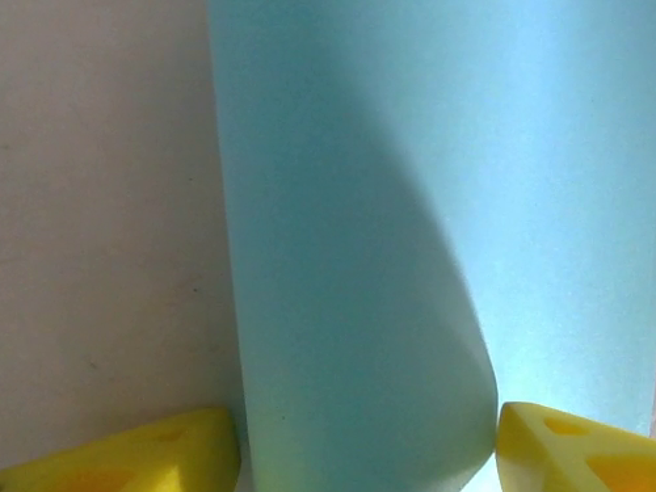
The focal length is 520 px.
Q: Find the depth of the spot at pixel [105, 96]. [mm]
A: 81mm.
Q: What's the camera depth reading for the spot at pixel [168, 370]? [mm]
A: 94mm.
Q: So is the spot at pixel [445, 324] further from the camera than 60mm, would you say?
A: Yes.
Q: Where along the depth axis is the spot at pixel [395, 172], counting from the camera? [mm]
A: 75mm.
